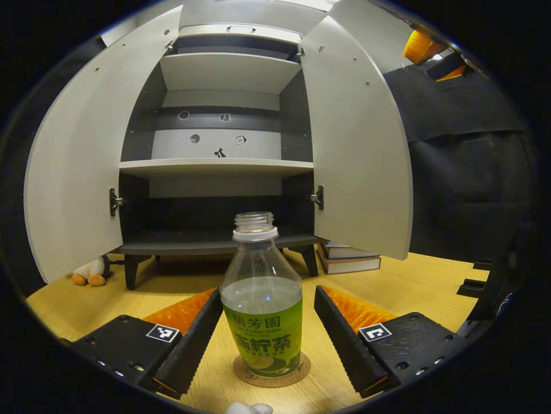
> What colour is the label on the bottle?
The bottle's label is green.
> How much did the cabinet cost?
Can't tell from the photo.
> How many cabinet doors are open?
Two cabinet doors are open.
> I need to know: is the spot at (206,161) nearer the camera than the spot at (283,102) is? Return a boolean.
True
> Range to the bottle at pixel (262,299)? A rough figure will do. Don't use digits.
Eleven centimetres
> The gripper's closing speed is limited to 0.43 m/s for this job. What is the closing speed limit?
The closing speed limit is 0.43 m/s.
